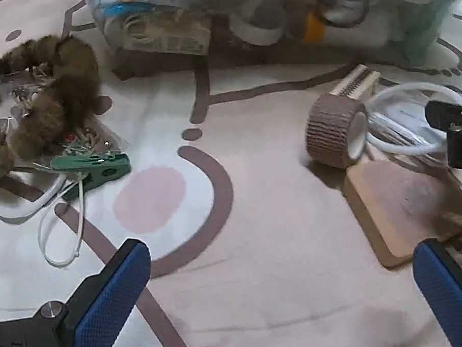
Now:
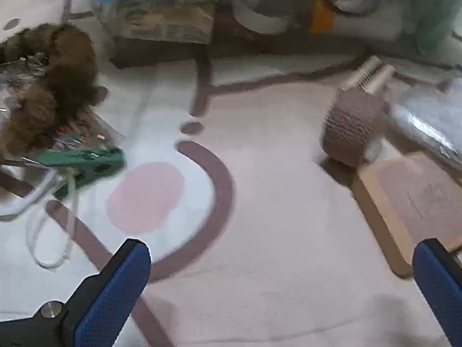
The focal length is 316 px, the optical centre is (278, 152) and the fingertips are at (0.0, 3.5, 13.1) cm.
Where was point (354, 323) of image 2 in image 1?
[345, 311]
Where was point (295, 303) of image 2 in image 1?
[290, 293]
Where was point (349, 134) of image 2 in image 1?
[334, 137]
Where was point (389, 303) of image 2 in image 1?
[377, 293]
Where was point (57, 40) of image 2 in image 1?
[61, 51]
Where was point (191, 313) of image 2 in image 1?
[195, 305]
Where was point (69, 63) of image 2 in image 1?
[73, 73]
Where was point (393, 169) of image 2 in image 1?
[378, 170]
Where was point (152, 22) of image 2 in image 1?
[153, 35]
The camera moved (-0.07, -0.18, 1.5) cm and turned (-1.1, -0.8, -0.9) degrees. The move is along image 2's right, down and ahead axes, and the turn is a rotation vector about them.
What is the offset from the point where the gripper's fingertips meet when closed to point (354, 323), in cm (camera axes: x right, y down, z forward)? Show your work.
In image 1: (345, 311)
Lens distortion: too large to triangulate
Depth by eye ≈ 13.0 cm
Right of the camera ≈ 3.6 cm
Down from the camera ≈ 8.1 cm
Offset = (right, down, depth) - fingertips = (3.6, 8.1, 13.0) - (0.0, 3.5, 13.1) = (3.6, 4.6, -0.1) cm
Would closing now pinch that exact spot? no
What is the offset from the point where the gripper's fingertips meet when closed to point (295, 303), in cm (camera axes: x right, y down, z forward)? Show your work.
In image 1: (290, 293)
Lens distortion: too large to triangulate
Depth by eye ≈ 13.7 cm
Right of the camera ≈ 0.8 cm
Down from the camera ≈ 7.1 cm
Offset = (right, down, depth) - fingertips = (0.8, 7.1, 13.7) - (0.0, 3.5, 13.1) = (0.8, 3.6, 0.6) cm
Would closing now pinch that exact spot? no
